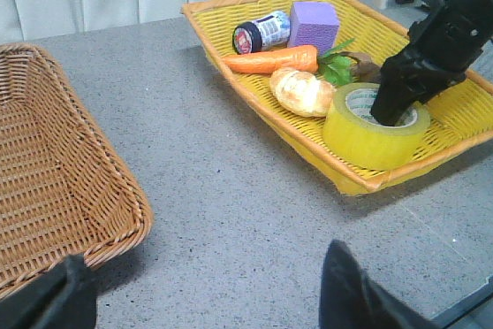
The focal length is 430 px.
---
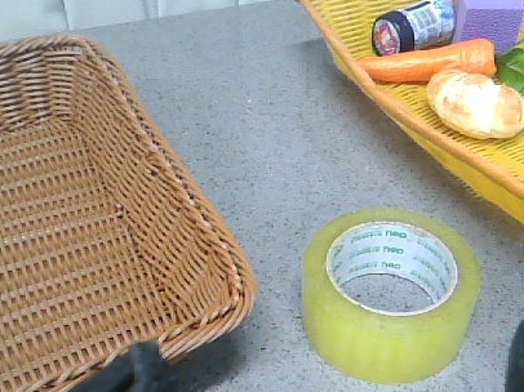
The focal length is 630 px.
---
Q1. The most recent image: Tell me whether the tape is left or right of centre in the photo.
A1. right

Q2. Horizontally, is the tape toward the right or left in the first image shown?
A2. right

